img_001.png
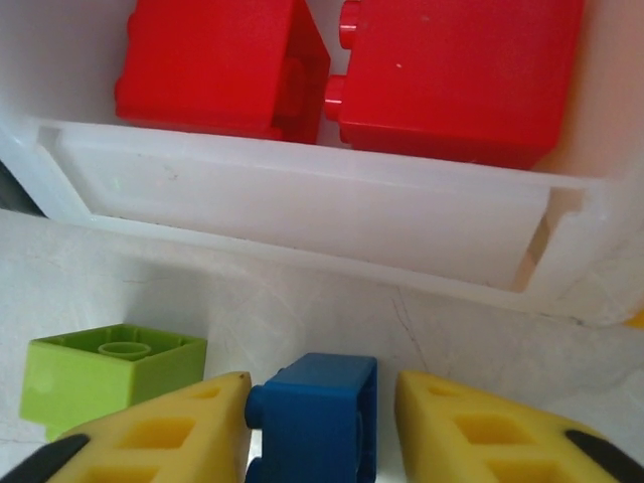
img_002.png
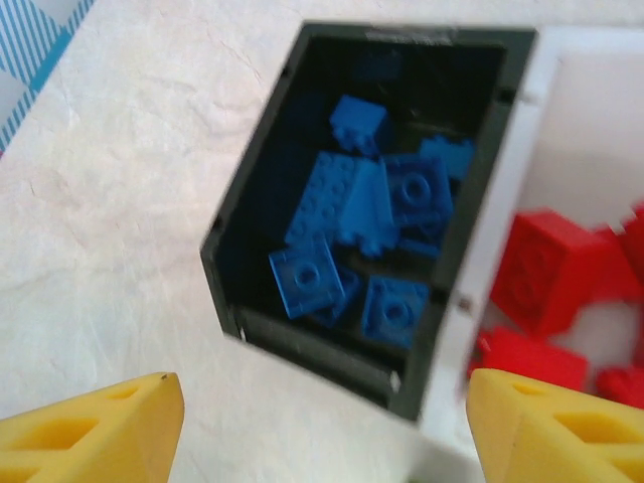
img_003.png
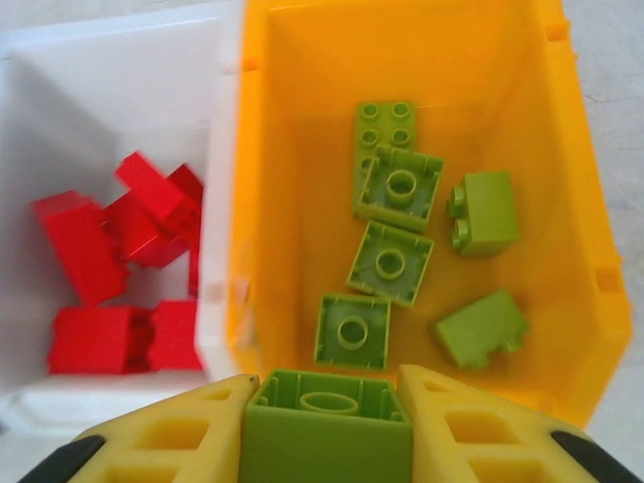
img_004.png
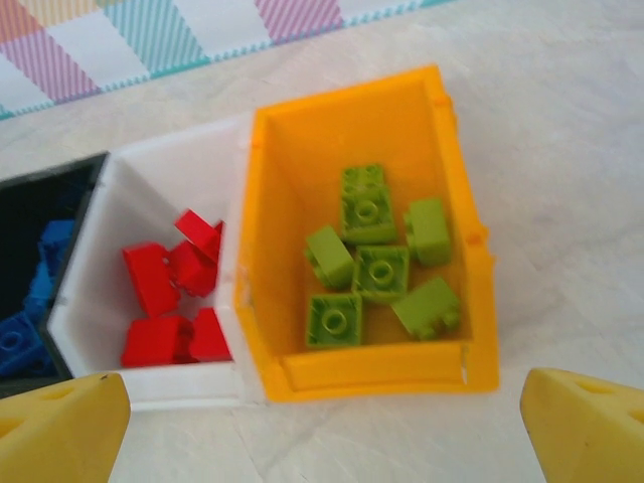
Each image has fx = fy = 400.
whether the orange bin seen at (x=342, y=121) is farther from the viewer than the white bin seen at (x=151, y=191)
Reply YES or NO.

NO.

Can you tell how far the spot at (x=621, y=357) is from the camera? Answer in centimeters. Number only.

20.1

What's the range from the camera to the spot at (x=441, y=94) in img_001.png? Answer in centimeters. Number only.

7.0

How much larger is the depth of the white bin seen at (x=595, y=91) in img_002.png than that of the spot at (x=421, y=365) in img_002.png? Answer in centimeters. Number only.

5.7

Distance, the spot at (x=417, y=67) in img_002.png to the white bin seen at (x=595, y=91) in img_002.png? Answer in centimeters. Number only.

9.5

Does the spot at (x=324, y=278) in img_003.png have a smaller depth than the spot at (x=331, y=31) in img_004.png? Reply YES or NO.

YES.

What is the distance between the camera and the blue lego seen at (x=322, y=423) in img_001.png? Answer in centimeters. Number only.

7.3

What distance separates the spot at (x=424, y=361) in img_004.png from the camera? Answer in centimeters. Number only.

18.8

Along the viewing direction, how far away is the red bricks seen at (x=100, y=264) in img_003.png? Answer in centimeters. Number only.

18.2

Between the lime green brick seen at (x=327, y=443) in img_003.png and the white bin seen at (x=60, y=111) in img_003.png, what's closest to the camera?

lime green brick

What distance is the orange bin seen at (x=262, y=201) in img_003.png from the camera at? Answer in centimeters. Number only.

14.4

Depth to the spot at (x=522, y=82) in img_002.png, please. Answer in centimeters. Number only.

16.3

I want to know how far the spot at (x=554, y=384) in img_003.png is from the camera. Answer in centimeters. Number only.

13.8

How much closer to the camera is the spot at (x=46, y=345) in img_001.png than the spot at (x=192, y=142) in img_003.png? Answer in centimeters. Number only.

13.6

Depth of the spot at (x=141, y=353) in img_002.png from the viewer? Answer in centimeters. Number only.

29.1

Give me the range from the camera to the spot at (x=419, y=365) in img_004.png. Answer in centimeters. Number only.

18.8

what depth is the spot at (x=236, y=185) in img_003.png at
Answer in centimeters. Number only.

14.1

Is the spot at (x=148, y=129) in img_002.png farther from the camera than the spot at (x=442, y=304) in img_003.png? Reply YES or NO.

YES.

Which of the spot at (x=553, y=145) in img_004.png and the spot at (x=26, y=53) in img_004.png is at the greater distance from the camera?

spot at (x=26, y=53) in img_004.png

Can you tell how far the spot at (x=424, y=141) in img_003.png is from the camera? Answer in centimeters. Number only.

21.4

